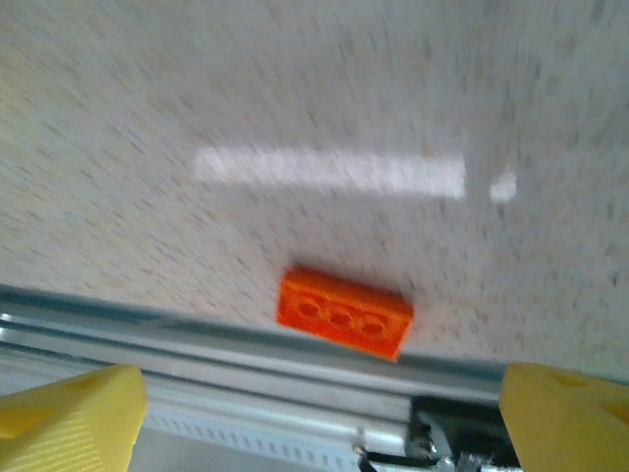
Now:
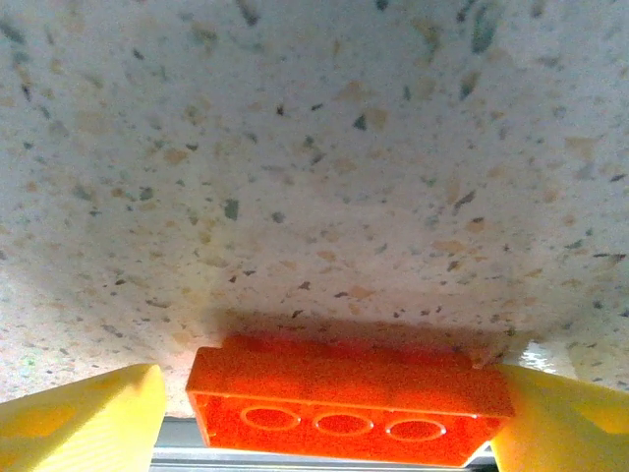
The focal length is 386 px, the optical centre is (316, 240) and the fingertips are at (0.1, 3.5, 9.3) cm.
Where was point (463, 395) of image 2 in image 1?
[393, 307]
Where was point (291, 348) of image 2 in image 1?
[321, 274]
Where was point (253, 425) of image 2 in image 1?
[300, 314]
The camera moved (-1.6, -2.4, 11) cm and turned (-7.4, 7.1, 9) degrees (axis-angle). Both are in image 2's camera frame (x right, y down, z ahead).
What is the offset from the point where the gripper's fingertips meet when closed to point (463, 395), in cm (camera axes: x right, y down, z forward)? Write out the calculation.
Same point in image 1: (393, 307)
Lens distortion: small
With the camera's turn undone = (393, 307) rotated by (7.4, -7.1, -9) degrees = (349, 247)
Disparity in y = 247 - 395 = -148 px
Pixels from centre = 247 - 240 = 7 px
Depth = (focal length · move down - pixels from centre · move ahead) / disparity = (386 · (-2.4) - 7 · 11) / (-148) = (-926.4 - 77) / (-148) = -1003.4 / (-148) = 6.8 cm
Right of the camera = (x - centre x) · depth / focal length = (463 - 316) · 6.8 / 386 = 2.6 cm
Down from the camera = (y - centre y) · depth / focal length = (395 - 240) · 6.8 / 386 = 2.7 cm
Offset = (right, down, depth) - fingertips = (2.6, 2.7, 6.8) - (0.1, 3.5, 9.3) = (2.5, -0.8, -2.5) cm
Between the fingers? maybe
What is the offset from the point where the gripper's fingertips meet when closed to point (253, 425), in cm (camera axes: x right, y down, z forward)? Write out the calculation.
Same point in image 1: (300, 314)
Lens distortion: small
With the camera's turn undone = (300, 314) rotated by (7.4, -7.1, -9) degrees = (260, 269)
Disparity in y = 269 - 425 = -156 px
Pixels from centre = 269 - 240 = 29 px
Depth = (focal length · move down - pixels from centre · move ahead) / disparity = (386 · (-2.4) - 29 · 11) / (-156) = (-926.4 - 319) / (-156) = -1245.4 / (-156) = 8.0 cm
Right of the camera = (x - centre x) · depth / focal length = (253 - 316) · 8.0 / 386 = -1.3 cm
Down from the camera = (y - centre y) · depth / focal length = (425 - 240) · 8.0 / 386 = 3.8 cm
Offset = (right, down, depth) - fingertips = (-1.3, 3.8, 8.0) - (0.1, 3.5, 9.3) = (-1.4, 0.3, -1.3) cm
Between the fingers? yes
